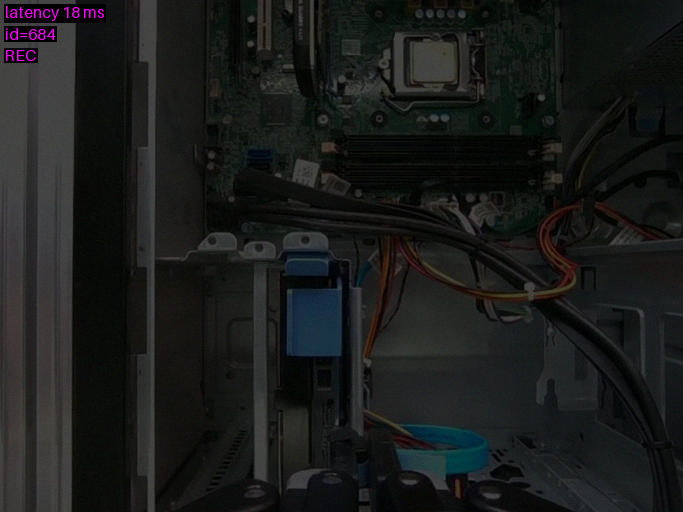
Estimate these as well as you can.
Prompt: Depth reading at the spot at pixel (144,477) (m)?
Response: 0.167

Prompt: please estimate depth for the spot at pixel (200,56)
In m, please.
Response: 0.311

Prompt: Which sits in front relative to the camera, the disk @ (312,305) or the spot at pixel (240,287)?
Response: disk @ (312,305)

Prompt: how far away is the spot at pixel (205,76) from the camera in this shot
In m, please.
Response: 0.322

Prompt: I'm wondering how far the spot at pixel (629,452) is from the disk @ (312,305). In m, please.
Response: 0.202

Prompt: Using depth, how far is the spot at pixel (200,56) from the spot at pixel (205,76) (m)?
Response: 0.014

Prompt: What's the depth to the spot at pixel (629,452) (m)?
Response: 0.250

